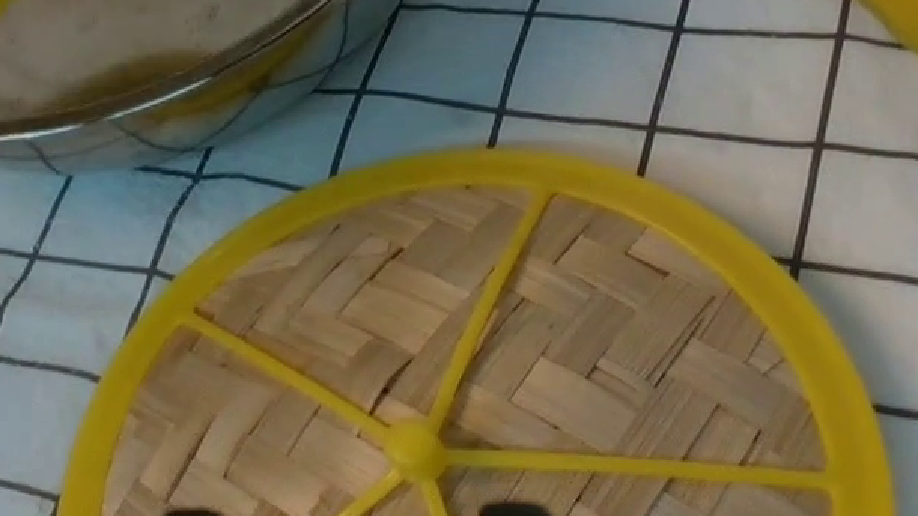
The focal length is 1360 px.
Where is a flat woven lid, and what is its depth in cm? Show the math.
Position in the image: (605, 364)
Edges: (69, 459), (887, 459)
Span in the image = 887 - 69 = 818 px
Physical span ≈ 21.9 cm
Depth = focal length * physical span / span in the image = 1360 * 21.9 / 818 = 36.4 cm
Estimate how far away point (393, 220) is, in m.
0.409
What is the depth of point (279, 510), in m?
0.363
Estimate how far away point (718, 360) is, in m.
0.352
